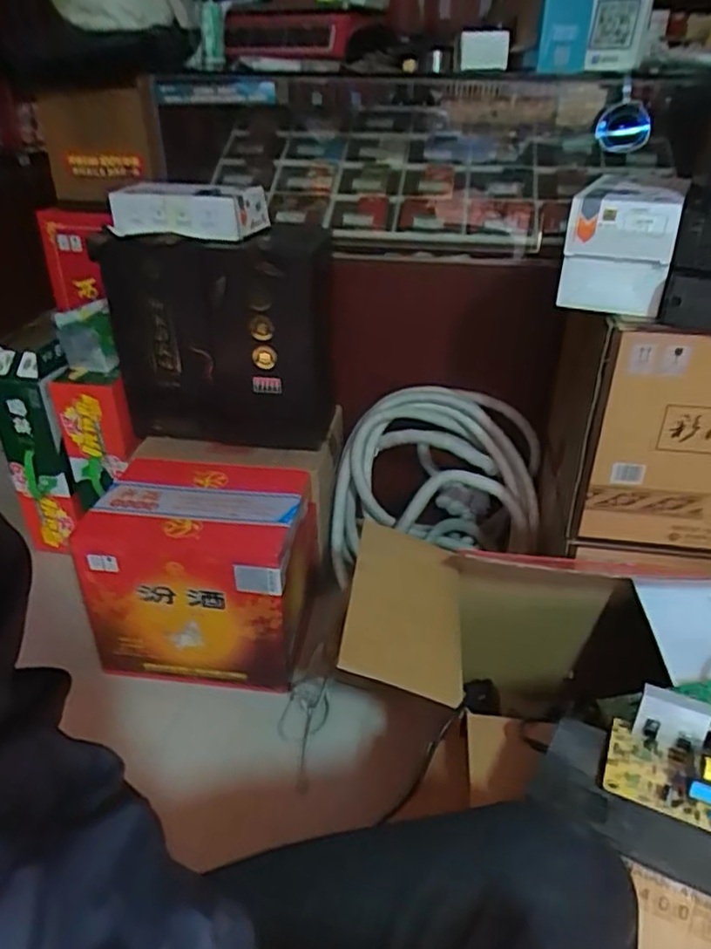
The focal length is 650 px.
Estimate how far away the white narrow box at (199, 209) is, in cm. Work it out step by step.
Edges: (109, 209), (269, 215)
Actual size ≈ 25.8 cm
Size in the image = √((269 - 109)² + (215 - 209)²) = 160 px
Distance from the camera = focal length × actual size / size in the image = 650 × 25.8 / 160 = 104.8 cm
